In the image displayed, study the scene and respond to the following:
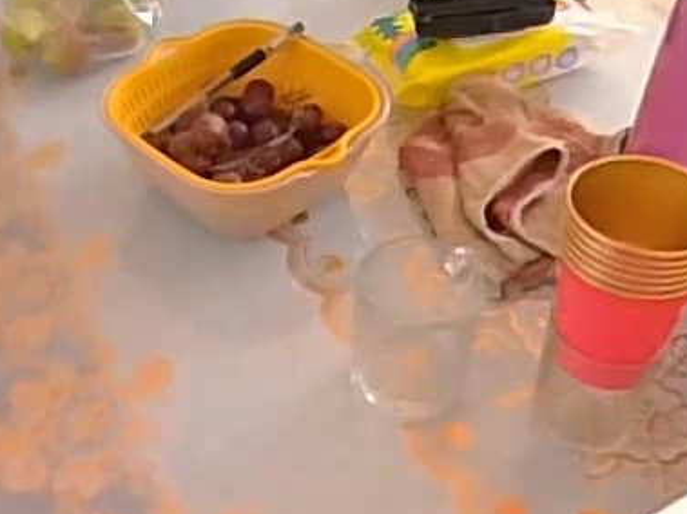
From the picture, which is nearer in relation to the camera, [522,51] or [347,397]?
[347,397]

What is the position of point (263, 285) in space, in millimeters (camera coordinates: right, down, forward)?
(-56, 19, 707)

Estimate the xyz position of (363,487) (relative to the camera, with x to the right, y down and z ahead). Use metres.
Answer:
(0.010, 0.130, 0.598)

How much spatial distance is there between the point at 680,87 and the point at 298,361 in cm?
28.7

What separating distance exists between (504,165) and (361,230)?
0.115 m

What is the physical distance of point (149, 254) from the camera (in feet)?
2.370

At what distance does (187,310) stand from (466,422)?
0.639 feet

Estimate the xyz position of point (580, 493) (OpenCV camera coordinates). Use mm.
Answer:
(128, 130, 601)

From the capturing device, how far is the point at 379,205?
792 mm

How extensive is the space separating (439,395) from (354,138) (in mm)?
180

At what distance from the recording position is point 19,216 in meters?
0.741

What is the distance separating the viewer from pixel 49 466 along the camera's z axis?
0.596m

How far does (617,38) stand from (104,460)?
539 millimetres

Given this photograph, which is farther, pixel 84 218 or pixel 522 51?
pixel 522 51

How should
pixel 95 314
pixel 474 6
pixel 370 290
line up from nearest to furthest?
1. pixel 370 290
2. pixel 95 314
3. pixel 474 6

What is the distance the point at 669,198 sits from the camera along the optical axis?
518 mm

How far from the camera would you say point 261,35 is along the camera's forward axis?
78.0cm

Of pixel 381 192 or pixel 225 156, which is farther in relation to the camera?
pixel 381 192

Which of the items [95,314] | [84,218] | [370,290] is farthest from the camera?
[84,218]

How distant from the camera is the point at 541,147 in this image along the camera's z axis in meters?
0.757

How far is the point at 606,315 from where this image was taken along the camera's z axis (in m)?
0.568

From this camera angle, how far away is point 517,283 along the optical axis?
2.332ft

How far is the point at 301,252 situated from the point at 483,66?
231 millimetres
